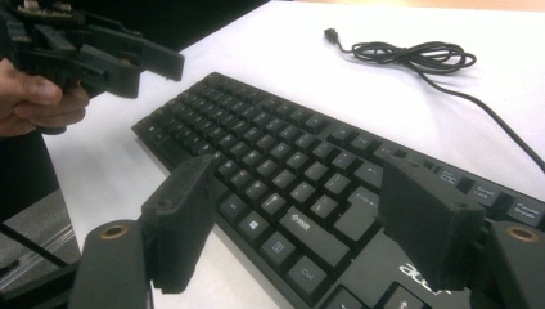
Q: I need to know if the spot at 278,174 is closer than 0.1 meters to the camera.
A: no
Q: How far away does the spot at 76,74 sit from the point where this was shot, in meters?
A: around 0.192 meters
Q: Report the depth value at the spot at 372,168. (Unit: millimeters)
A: around 187 millimeters
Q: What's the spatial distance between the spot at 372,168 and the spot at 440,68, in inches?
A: around 6.3 inches
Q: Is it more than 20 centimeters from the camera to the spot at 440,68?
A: yes
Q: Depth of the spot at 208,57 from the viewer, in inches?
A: around 18.1 inches
